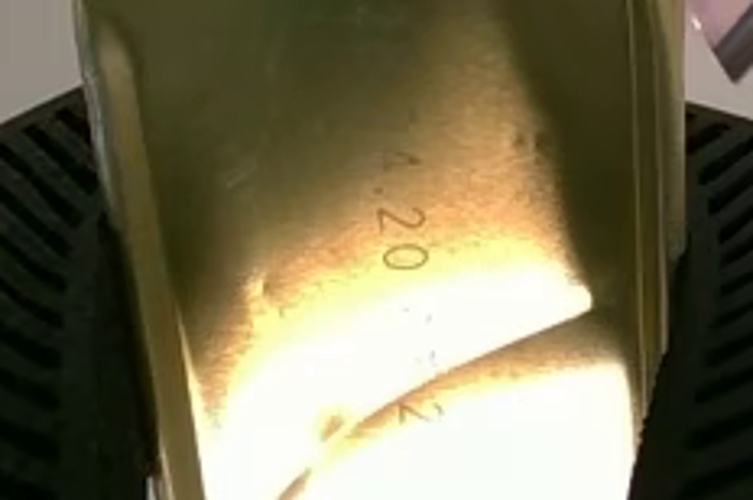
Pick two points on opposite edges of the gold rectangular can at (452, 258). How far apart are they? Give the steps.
Actual size ≈ 4.6 cm
Edge pixels: (130, 287), (683, 238)
Size in pixels = √((683 - 130)² + (287 - 238)²) = 555 px
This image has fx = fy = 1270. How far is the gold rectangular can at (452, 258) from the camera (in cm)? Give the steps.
Depth = focal length × actual size / size in pixels = 1270 × 4.6 / 555 = 10.5 cm
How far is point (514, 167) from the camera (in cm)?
10.4
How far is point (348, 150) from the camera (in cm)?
10.3
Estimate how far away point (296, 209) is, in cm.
10.4
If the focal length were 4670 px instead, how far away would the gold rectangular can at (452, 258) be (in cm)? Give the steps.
Depth = focal length × actual size / size in pixels = 4670 × 4.6 / 555 = 38.7 cm
